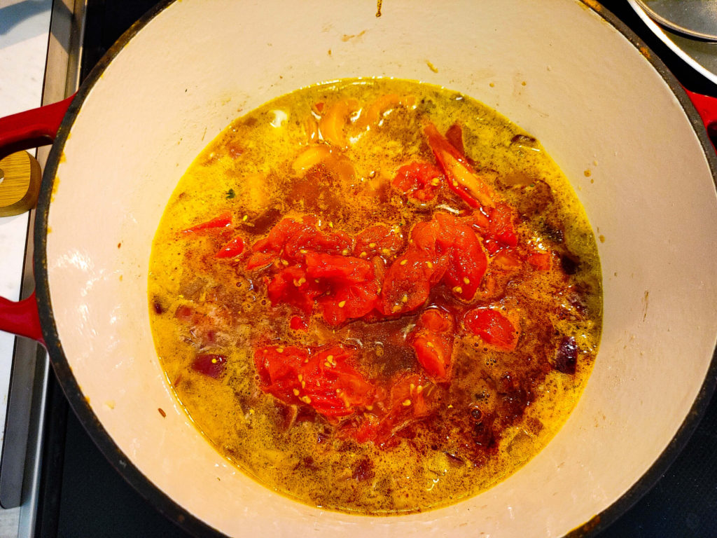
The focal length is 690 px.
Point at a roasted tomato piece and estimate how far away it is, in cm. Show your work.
Position in the image: (314, 379)
Edge pixels: (255, 361), (374, 397)
Size in pixels = sqrt((374 - 255)^2 + (397 - 361)^2) = 124 px
Actual size ≈ 6.0 cm
Distance from the camera = focal length * actual size / size in pixels = 690 * 6.0 / 124 = 33.4 cm
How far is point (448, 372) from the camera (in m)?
0.340
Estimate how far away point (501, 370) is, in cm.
34.3
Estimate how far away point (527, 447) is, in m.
0.338
